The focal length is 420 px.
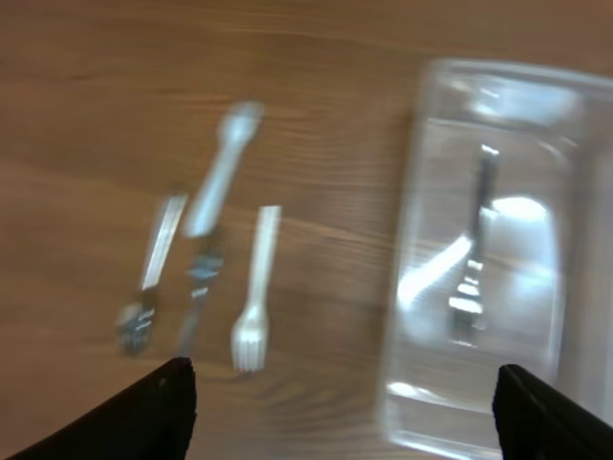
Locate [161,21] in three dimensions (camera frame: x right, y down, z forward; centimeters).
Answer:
(-16.6, -24.2, 49.7)

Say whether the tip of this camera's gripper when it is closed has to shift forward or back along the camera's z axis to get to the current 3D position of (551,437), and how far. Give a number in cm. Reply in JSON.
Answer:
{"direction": "back", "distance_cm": 2.8}

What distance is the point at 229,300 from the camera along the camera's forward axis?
0.436 meters

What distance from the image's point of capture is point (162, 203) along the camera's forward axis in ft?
1.511

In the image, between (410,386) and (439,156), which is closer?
(410,386)

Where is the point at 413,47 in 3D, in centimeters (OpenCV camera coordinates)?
(12.0, -20.3, 45.3)

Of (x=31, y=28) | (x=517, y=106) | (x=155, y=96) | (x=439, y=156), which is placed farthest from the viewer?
(x=31, y=28)

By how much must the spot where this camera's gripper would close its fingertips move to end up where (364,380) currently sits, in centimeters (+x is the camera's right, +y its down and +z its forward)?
(5.0, 11.5, 31.2)

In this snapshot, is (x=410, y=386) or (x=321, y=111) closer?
(x=410, y=386)

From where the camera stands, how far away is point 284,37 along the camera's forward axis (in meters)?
0.474

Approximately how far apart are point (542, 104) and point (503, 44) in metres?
0.115

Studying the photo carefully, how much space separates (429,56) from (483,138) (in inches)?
4.34

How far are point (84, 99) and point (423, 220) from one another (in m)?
0.401

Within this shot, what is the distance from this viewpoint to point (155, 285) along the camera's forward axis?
0.448m

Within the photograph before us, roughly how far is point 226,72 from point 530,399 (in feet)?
1.548

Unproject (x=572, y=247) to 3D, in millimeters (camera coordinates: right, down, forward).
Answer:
(273, 18, 398)

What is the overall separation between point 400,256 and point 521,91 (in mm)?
192

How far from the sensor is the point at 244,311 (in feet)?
1.414

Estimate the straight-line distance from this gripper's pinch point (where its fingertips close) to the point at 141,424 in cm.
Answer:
4.2

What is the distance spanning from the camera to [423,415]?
394 millimetres

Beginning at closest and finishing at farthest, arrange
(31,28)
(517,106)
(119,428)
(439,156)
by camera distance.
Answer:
(119,428), (517,106), (439,156), (31,28)

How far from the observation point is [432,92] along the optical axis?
1.305 feet

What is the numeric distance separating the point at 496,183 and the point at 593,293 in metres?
0.147

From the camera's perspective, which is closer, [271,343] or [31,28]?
[271,343]

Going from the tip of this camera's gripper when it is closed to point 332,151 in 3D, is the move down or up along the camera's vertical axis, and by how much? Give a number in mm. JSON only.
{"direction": "up", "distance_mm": 118}

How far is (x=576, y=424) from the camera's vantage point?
61 mm

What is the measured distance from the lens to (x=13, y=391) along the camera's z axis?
0.450m
